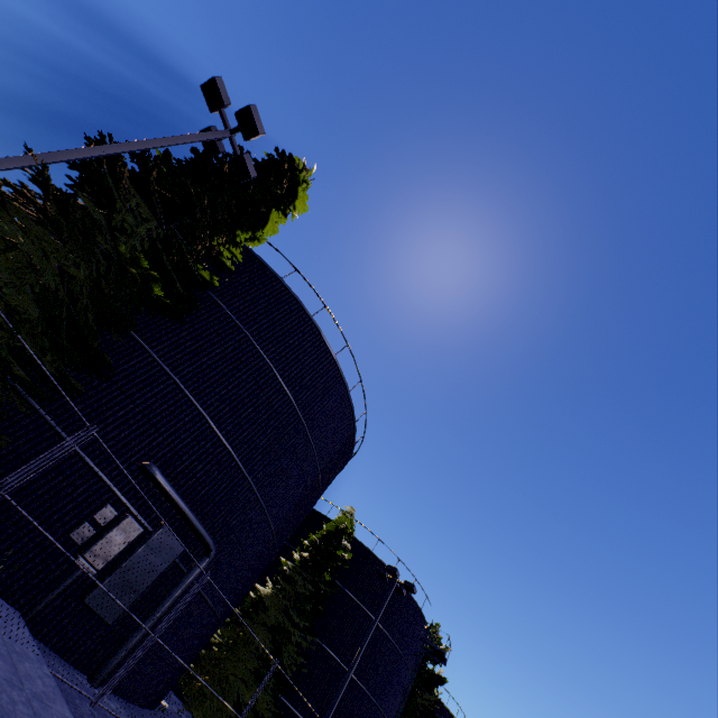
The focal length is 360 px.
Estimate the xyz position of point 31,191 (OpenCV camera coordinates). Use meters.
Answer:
(-6.41, -3.29, 7.04)

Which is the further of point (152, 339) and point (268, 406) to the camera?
point (268, 406)

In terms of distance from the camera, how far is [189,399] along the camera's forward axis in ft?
38.2

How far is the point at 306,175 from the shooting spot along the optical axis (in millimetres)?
14547

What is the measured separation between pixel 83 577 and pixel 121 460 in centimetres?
287

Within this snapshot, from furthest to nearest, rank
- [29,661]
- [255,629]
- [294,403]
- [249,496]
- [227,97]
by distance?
[255,629] > [294,403] > [249,496] > [227,97] > [29,661]

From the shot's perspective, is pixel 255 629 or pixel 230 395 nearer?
pixel 230 395

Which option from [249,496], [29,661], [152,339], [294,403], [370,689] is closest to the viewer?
[29,661]

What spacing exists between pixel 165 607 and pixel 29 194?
35.6 ft

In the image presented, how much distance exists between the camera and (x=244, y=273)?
582 inches

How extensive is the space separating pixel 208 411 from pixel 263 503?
4250 mm

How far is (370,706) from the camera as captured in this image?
71.9ft

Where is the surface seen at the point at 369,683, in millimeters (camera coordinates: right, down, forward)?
(658, 20059, 22172)

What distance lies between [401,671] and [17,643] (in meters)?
25.5

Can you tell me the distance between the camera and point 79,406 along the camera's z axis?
9.91 meters

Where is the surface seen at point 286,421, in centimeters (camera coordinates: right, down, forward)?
(-286, 246, 1419)

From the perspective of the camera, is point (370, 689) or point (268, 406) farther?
point (370, 689)

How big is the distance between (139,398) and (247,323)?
15.0ft

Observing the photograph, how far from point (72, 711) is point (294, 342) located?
11.3 metres

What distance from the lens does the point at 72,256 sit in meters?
8.48

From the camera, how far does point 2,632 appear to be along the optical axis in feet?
21.5

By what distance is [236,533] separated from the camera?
41.5ft

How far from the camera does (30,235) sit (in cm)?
746
